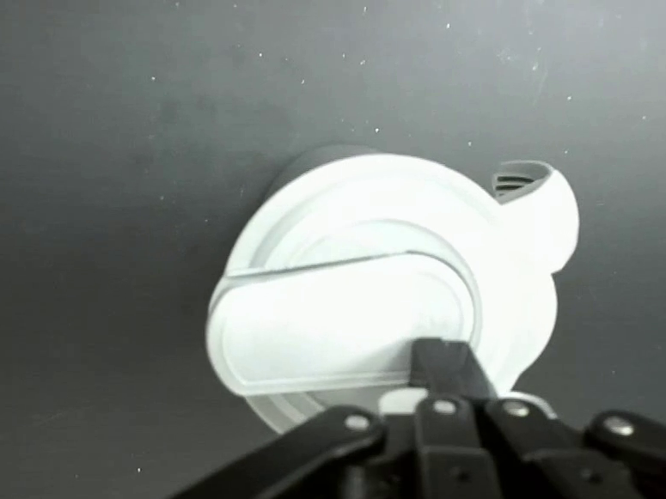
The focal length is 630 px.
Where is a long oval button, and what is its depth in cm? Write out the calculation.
Pixel: (328, 321)
Edge pixels: (206, 334), (473, 314)
Size in pixels = sqrt((473 - 206)^2 + (334 - 314)^2) = 268 px
Physical size ≈ 7.3 cm
Depth = focal length * physical size / size in pixels = 630 * 7.3 / 268 = 17.2 cm
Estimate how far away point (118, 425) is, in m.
0.426
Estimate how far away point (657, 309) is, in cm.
42.0
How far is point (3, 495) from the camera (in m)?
0.436
